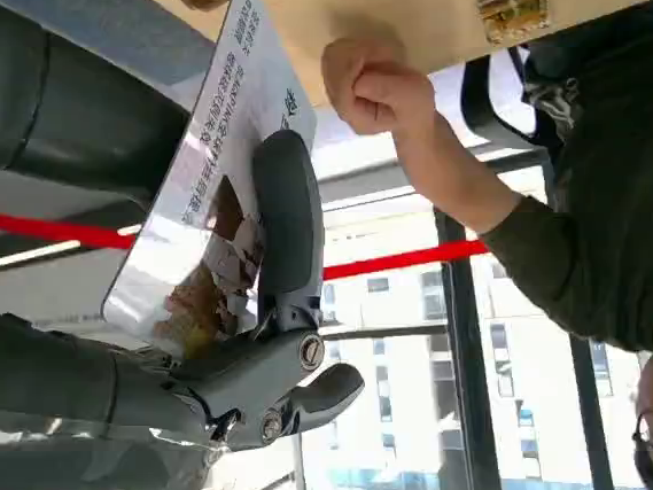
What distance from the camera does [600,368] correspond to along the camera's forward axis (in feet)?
9.250

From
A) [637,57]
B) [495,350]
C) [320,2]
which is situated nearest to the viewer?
[320,2]

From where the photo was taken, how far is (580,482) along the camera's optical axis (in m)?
2.782

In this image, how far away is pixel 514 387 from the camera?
2978 mm

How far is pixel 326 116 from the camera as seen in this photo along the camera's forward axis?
2.397m

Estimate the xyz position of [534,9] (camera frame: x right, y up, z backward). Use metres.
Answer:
(0.184, 0.210, -0.465)

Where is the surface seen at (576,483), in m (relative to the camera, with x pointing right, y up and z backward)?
(1.337, -1.288, -2.787)

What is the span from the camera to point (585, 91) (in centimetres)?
79.8

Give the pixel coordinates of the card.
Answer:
[209,192]

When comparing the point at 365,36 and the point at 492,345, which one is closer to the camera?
the point at 365,36

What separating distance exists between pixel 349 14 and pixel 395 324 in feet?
9.726

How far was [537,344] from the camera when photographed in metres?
2.967

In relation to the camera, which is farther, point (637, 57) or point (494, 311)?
point (494, 311)

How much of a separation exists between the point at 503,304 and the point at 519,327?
157mm

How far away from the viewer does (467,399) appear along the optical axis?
3031 mm

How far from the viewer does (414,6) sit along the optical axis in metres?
0.441

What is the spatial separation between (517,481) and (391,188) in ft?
6.070

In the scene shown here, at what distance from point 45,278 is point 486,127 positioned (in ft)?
11.989
